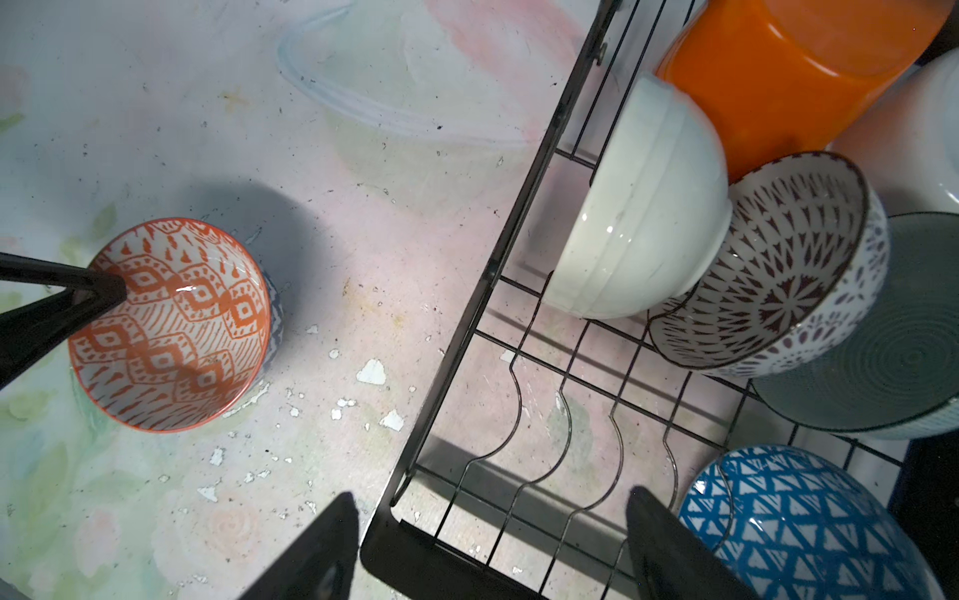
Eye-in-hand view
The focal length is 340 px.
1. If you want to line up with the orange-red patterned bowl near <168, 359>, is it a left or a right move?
left
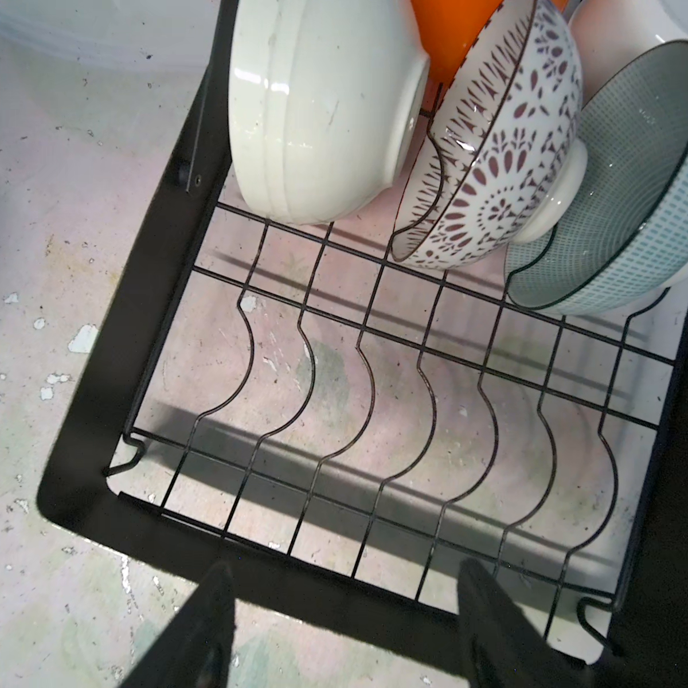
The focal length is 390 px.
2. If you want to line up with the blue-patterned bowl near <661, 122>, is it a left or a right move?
right
